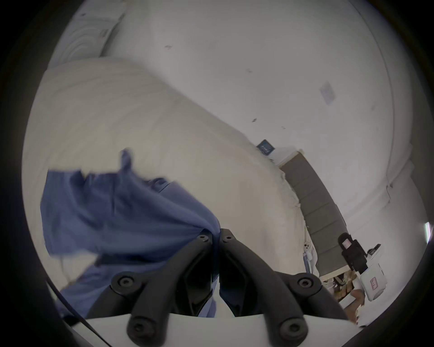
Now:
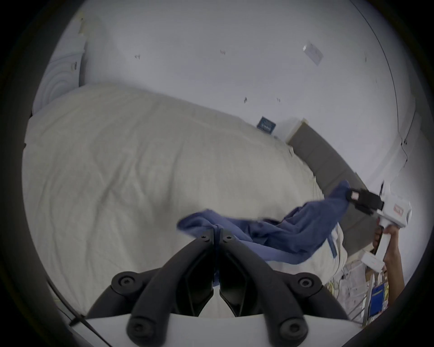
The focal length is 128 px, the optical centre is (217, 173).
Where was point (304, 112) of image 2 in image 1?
[303, 144]
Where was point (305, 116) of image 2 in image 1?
[303, 147]
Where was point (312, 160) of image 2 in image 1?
[300, 189]
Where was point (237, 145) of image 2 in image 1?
[241, 162]
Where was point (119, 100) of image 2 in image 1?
[141, 86]
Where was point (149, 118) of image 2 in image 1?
[170, 115]
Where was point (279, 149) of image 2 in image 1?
[273, 172]
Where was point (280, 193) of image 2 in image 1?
[270, 213]
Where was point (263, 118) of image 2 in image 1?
[265, 140]
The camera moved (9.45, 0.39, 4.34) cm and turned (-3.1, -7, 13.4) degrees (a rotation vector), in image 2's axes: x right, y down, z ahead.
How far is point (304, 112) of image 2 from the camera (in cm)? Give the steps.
Match in image 1: (303, 144)
Lens distortion: too large to triangulate
Estimated depth ≈ 100.9 cm
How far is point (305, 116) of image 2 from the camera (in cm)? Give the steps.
Match in image 1: (303, 147)
Lens distortion: too large to triangulate
Estimated depth ≈ 103.4 cm
